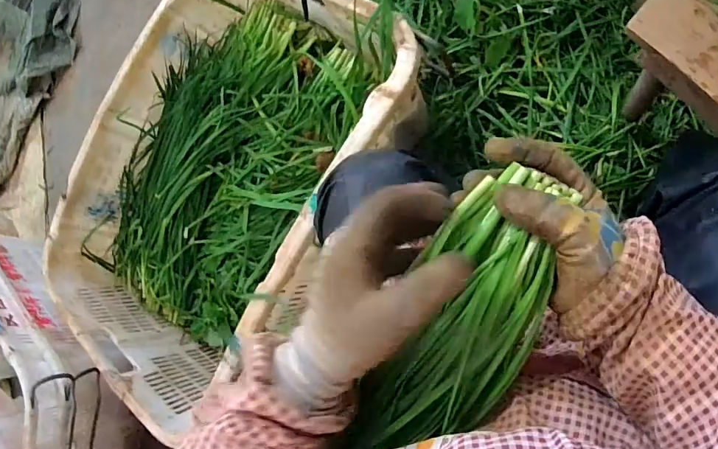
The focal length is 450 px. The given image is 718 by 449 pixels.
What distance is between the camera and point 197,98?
742 millimetres

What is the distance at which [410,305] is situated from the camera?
0.795 feet

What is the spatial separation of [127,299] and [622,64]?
3.516 feet

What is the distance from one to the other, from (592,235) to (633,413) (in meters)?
0.150

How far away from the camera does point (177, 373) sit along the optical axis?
0.732m

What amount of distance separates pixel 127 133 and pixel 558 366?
0.770 metres

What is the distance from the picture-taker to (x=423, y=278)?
0.240 meters

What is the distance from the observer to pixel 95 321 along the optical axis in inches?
27.99

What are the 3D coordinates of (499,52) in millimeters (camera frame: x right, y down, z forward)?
(224, -283, 678)

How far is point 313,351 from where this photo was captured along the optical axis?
0.878ft

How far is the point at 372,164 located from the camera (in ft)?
1.458

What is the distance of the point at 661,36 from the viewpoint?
35.4 cm

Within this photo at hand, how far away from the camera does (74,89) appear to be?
1291mm

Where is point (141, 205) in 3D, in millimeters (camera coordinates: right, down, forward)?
(-430, -34, 819)

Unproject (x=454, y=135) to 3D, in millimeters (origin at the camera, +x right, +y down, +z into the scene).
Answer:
(167, -158, 781)

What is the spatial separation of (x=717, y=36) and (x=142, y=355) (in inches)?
37.64
